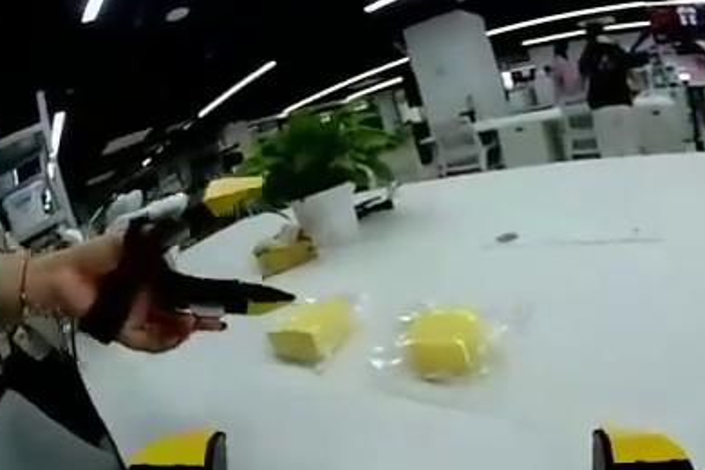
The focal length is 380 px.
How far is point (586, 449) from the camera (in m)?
0.222
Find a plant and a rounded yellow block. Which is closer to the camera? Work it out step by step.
Plant: pixel (328, 149), depth ≈ 80.3 cm
Rounded yellow block: pixel (445, 338), depth ≈ 33.8 cm
Compare the depths: 33.8 < 80.3
Closer to the camera: rounded yellow block
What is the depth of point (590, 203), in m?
0.668
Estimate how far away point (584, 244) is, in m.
0.512
